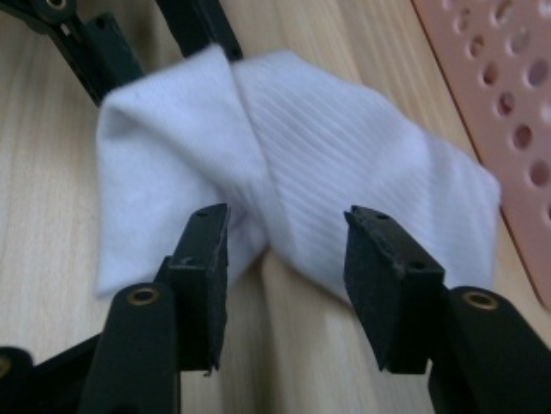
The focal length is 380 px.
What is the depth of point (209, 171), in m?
0.091
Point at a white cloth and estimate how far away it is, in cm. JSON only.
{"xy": [255, 133], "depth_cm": 9.5}
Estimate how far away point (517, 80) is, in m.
0.133
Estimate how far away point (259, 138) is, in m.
0.095
